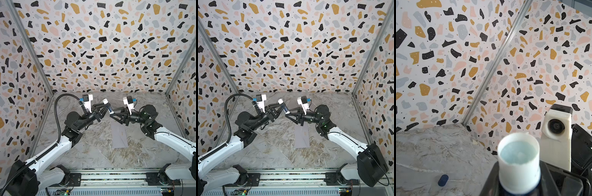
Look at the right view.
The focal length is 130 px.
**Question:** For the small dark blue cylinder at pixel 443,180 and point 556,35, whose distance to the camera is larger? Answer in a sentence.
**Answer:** I think point 556,35.

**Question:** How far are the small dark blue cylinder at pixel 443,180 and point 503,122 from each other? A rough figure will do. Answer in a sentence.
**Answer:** I'd say 426 millimeters.

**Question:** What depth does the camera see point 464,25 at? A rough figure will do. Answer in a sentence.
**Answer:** It's about 595 millimeters away.

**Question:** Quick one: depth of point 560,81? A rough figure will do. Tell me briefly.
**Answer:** About 680 millimeters from the camera.

